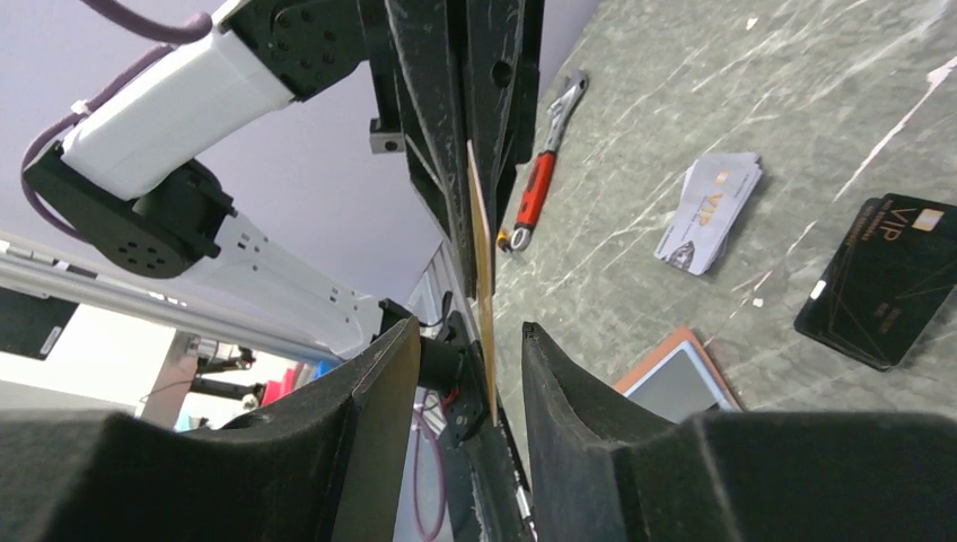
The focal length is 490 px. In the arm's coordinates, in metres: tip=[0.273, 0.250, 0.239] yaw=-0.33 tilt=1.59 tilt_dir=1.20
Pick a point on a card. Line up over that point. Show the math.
Card: pixel (888, 279)
Where the gripper would land: (853, 480)
Gap right in the image ≈ 0.065 m
Gap up in the image ≈ 0.082 m
Image right, in the arm's axes = (cos(yaw), sin(yaw)) = (cos(-0.33), sin(-0.33)) = (0.946, -0.324)
Image up, in the arm's axes = (-sin(yaw), cos(yaw)) = (0.324, 0.946)
Move = gap right × image right + gap up × image up = 0.065 × (0.946, -0.324) + 0.082 × (0.324, 0.946) = (0.088, 0.057) m
Goal = tip + move = (0.273, 0.250) + (0.088, 0.057) = (0.361, 0.307) m
Length of the move = √(0.088² + 0.057²) = 0.105 m
Lined up already (within 0.02 m)? 0.105 ≥ 0.02, so no
